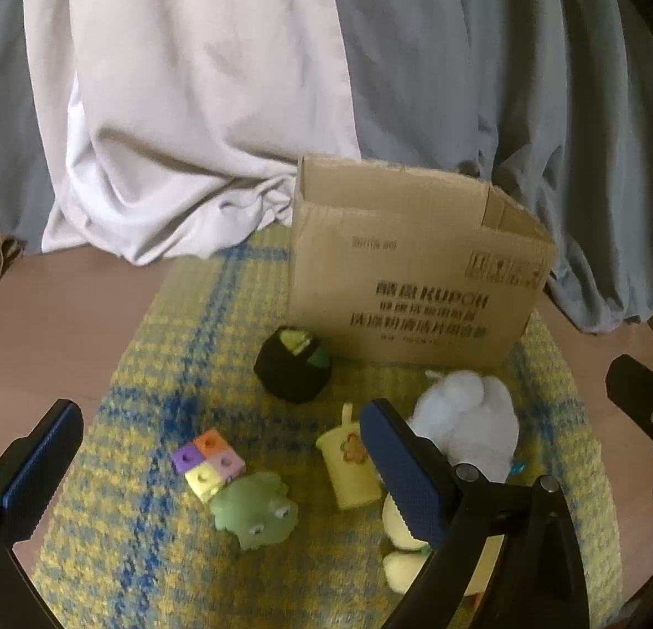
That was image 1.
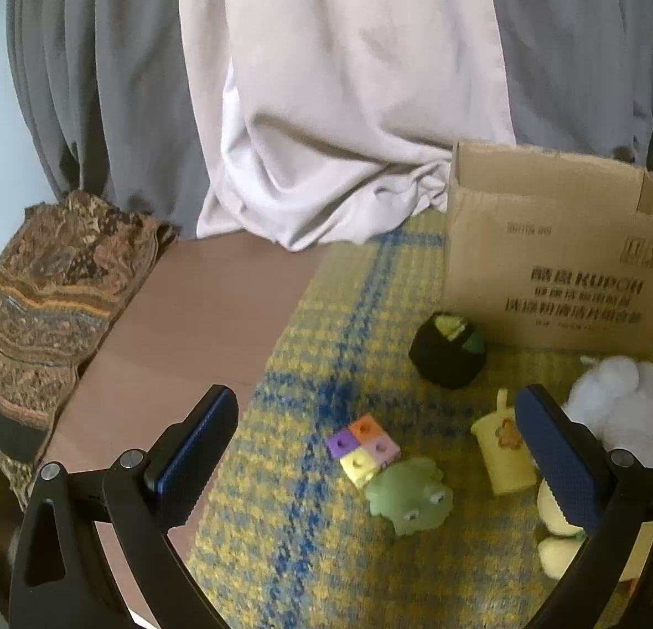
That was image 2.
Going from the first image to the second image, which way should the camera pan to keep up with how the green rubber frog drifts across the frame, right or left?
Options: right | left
right
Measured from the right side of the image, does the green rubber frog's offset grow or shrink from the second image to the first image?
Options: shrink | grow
grow
